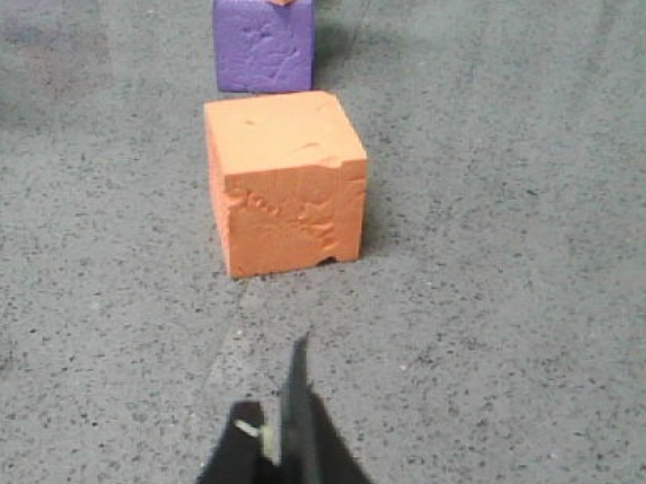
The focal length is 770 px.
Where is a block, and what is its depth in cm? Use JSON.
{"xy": [288, 157], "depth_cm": 32.8}
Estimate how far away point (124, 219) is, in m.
0.39
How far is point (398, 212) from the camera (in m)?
0.39
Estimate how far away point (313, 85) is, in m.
0.49
